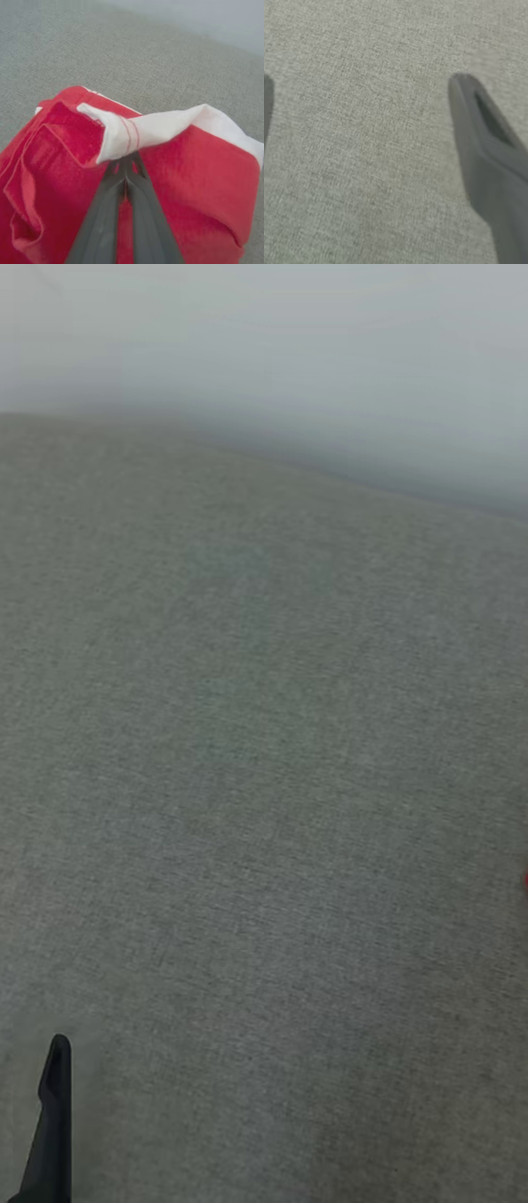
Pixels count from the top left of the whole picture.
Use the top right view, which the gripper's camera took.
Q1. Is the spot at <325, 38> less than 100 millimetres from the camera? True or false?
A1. false

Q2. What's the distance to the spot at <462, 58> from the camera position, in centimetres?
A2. 24.9 centimetres

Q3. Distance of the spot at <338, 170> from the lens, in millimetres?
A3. 197 millimetres

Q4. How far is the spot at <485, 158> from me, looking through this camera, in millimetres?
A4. 82 millimetres

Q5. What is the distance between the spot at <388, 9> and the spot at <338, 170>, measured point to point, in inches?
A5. 4.5 inches

